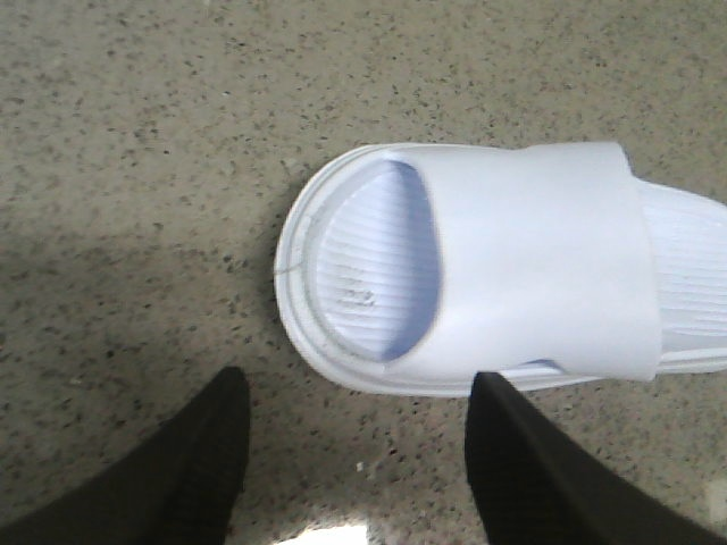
[request] remaining end effector advance to the slipper at <435, 263>, in millimetres? Just the number.
[reply] 75
[request] Q: in the tool frame, how should the end effector translate to align with the slipper at <435, 263>, in millimetres? Just the number. Positive means right and down.
[reply] [25, -2]
